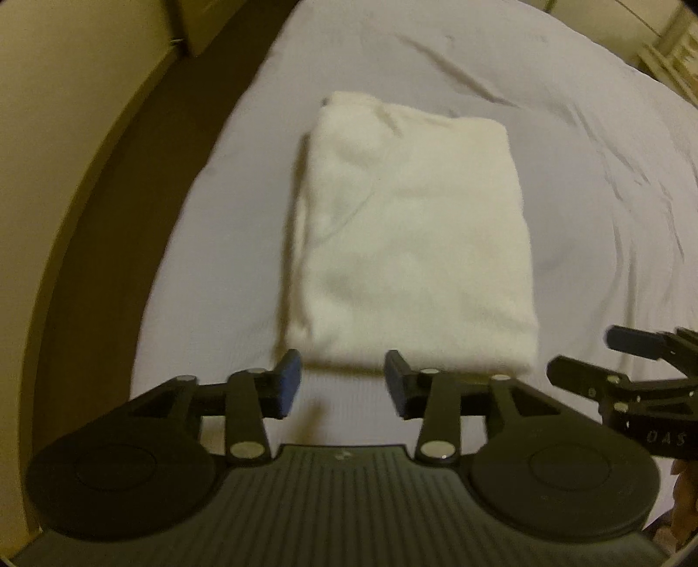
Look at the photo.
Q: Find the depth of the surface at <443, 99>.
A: 0.408 m
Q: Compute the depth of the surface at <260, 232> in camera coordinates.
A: 0.309 m
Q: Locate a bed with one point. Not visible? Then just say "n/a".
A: <567, 131>
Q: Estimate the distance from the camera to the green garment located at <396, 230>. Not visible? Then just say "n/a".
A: n/a
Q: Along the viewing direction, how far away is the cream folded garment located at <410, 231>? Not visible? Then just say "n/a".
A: 0.284 m
